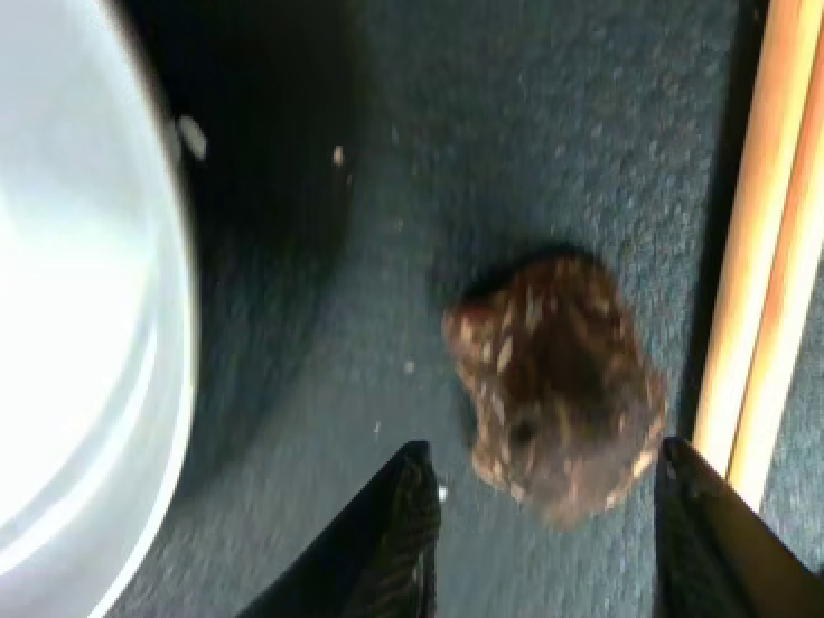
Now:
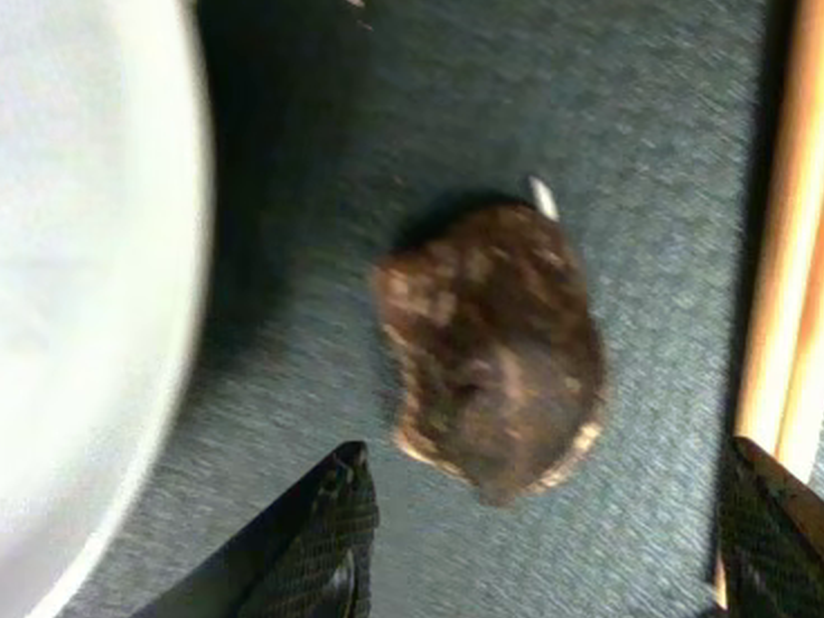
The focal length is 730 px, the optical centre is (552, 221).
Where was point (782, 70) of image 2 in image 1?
[725, 224]
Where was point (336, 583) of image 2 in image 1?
on the gripper
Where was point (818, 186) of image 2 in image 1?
[753, 331]
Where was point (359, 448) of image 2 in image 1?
on the gripper
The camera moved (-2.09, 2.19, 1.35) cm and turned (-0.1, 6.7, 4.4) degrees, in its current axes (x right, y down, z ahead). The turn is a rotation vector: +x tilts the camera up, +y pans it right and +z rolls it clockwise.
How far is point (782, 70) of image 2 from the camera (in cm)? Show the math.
Same point in image 1: (725, 224)
Lens distortion: small
With the camera's turn undone = (725, 224) rotated by (0.1, -6.7, -4.4) degrees = (637, 213)
Disparity in x = 637 - 782 = -145 px
Pixels from centre = 637 - 552 = 85 px
Depth = (focal length * move right - pixels from centre * move ahead) / disparity = (730 * (-2.09) - 85 * 1.35) / (-145) = (-1525.7 - 114.75) / (-145) = -1640.45 / (-145) = 11.3 cm
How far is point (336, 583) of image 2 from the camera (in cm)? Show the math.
Same point in image 1: it moves with the camera, so can't triangulate
Depth by eye ≈ 8.0 cm
